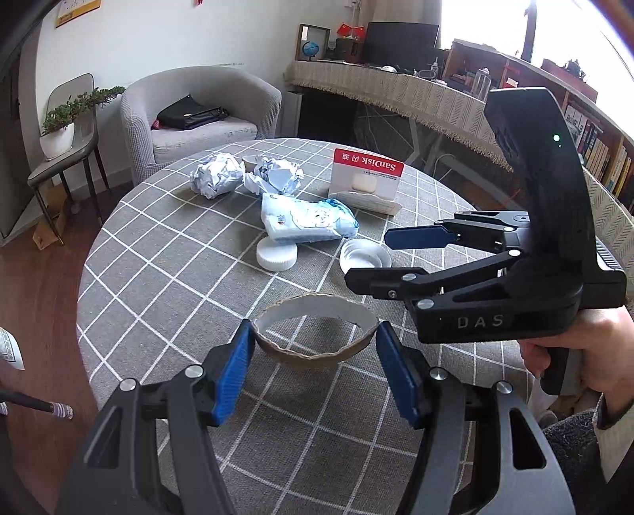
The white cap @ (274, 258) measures 1.2 inches across.
